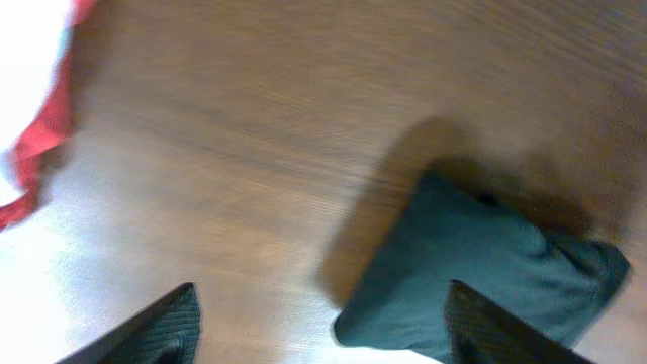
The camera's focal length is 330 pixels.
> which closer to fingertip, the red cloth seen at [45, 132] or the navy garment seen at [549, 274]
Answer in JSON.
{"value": "red cloth"}
